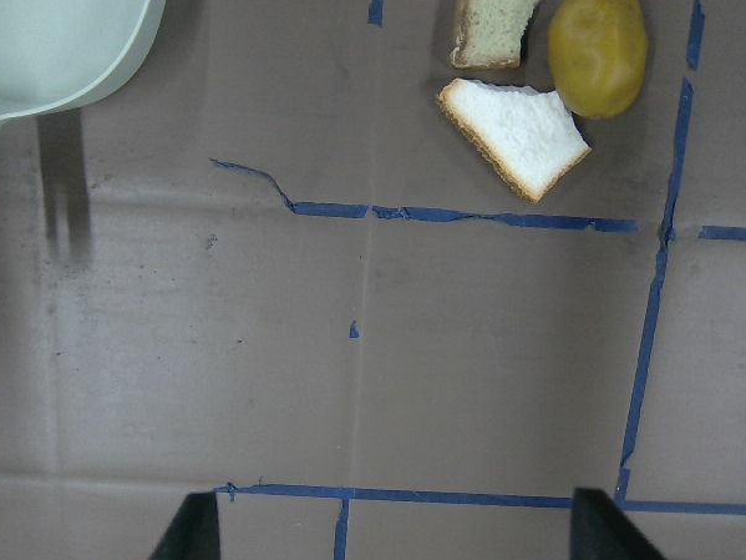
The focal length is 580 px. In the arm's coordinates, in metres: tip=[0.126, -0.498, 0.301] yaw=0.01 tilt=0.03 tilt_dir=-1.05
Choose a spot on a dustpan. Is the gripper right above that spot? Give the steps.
Dustpan: pixel (28, 55)
Where the gripper would land: (360, 315)
Offset right in the picture ≈ -0.239 m
Offset up in the picture ≈ 0.202 m
Picture right, in the arm's axes = (cos(yaw), sin(yaw)) = (cos(0.01), sin(0.01)) = (1.000, 0.010)
Picture up, in the arm's axes = (-sin(yaw), cos(yaw)) = (-0.010, 1.000)
Move = offset right × picture right + offset up × picture up = -0.239 × (1.000, 0.010) + 0.202 × (-0.010, 1.000) = (-0.241, 0.200) m
Goal = tip + move = (0.126, -0.498) + (-0.241, 0.200) = (-0.115, -0.298) m
Length of the move = √((-0.241)² + 0.200²) = 0.313 m
Lined up (within 0.02 m)? 0.313 ≥ 0.02, so no
